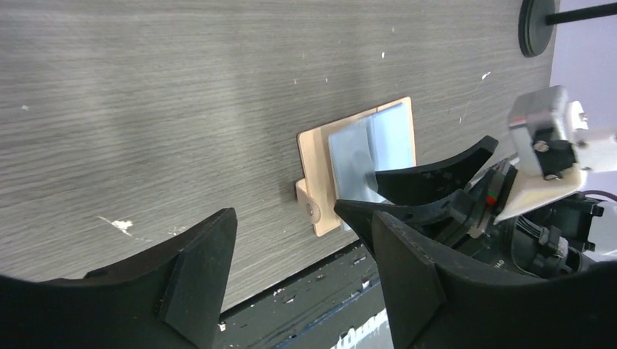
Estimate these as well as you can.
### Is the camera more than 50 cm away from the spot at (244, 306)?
no

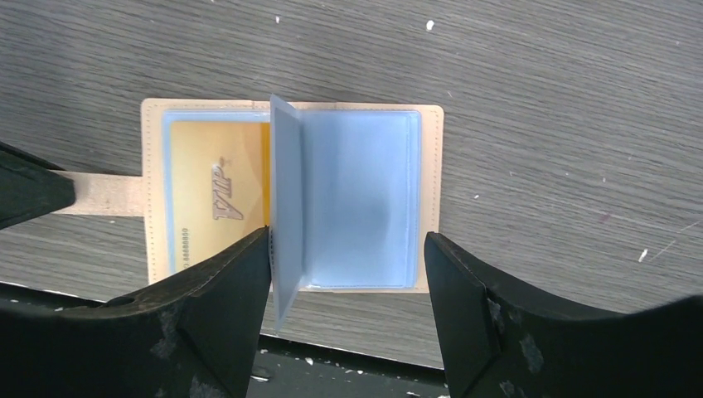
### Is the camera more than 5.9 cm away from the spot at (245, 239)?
yes

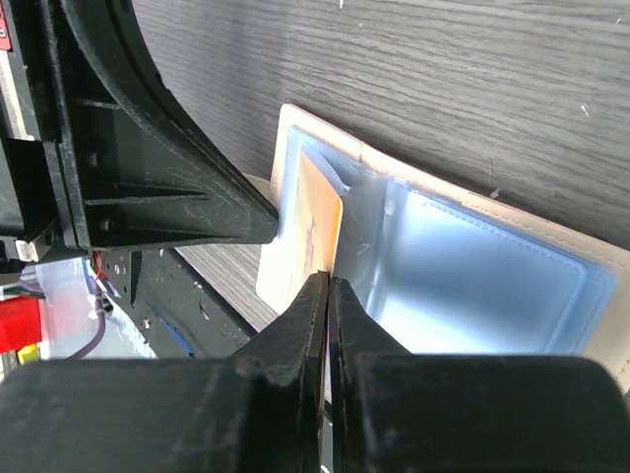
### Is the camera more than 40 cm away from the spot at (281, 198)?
no

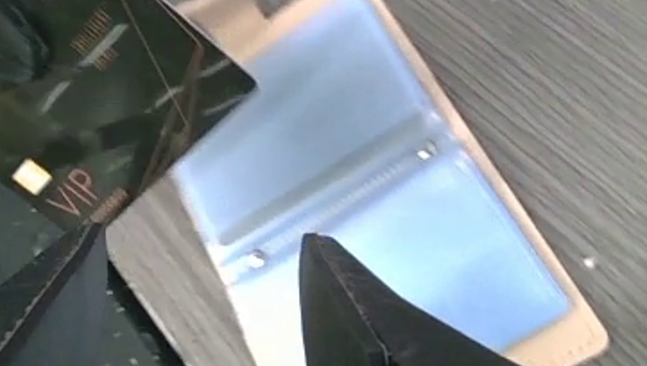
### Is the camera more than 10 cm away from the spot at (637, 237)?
yes

